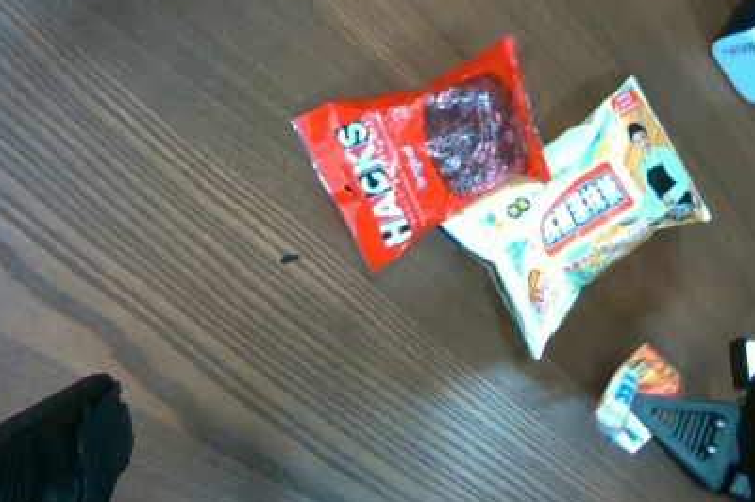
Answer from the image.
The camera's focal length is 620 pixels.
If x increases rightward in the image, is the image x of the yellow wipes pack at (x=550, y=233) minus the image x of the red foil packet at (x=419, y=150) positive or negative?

Positive

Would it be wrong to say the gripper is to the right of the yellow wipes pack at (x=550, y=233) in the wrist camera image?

Yes

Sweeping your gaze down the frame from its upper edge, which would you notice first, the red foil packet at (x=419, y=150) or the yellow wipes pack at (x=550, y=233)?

The red foil packet

